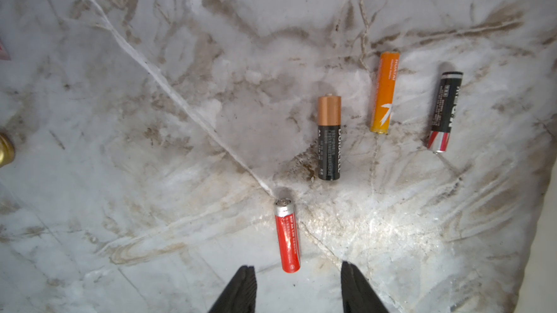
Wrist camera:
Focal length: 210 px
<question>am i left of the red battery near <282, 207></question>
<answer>No</answer>
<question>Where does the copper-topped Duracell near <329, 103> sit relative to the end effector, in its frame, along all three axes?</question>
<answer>It needs 0.7 inches right, 2.2 inches up and 2.5 inches forward.</answer>
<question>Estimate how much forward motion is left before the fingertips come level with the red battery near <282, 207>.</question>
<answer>Around 2.1 inches to go.</answer>
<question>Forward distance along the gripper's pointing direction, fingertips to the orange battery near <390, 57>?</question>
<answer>Around 2.7 inches forward.</answer>
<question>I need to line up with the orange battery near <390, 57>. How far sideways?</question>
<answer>2.0 inches right or so.</answer>
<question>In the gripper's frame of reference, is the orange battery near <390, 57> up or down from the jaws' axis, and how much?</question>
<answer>Move 3.2 inches up.</answer>
